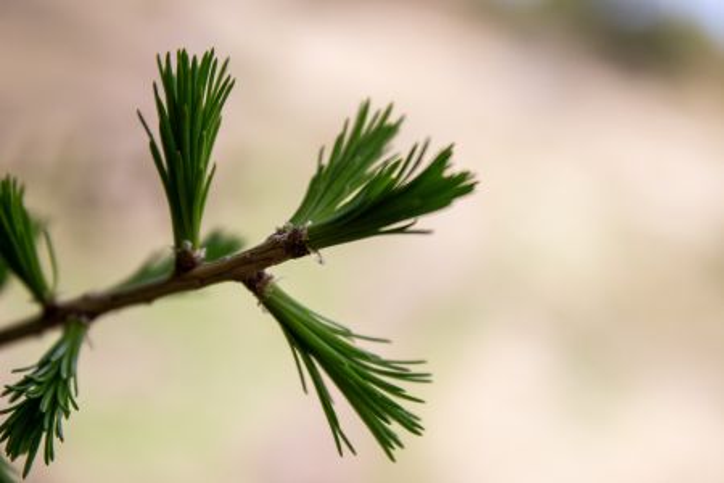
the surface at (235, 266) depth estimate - 14 centimeters
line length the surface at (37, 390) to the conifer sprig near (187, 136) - 3 centimeters
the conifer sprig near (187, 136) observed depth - 14 centimeters
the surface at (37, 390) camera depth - 14 centimeters
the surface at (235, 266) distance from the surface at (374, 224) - 2 centimeters
